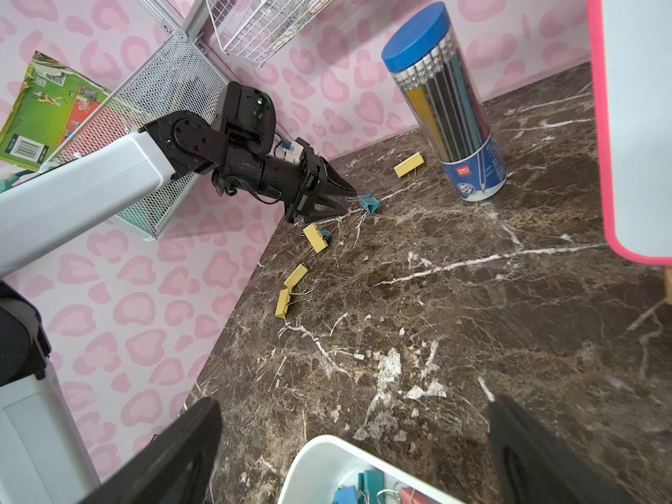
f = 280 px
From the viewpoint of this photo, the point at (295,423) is 38.5 cm away.
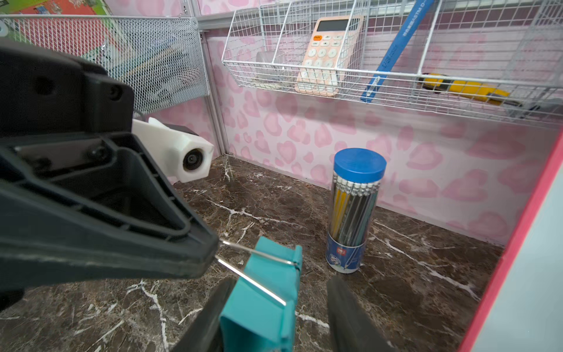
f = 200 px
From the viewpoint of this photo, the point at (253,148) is 70.4 cm away.
